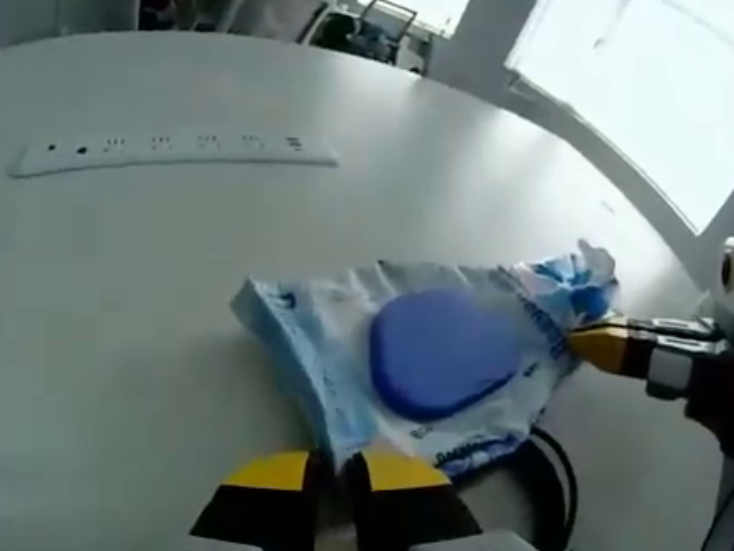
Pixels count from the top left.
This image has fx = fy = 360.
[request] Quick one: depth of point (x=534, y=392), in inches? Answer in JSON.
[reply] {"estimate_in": 6.9}
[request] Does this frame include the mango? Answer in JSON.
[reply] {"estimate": false}
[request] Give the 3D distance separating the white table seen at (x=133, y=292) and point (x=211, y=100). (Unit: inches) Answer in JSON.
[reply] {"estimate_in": 11.1}
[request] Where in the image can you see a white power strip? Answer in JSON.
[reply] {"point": [177, 155]}
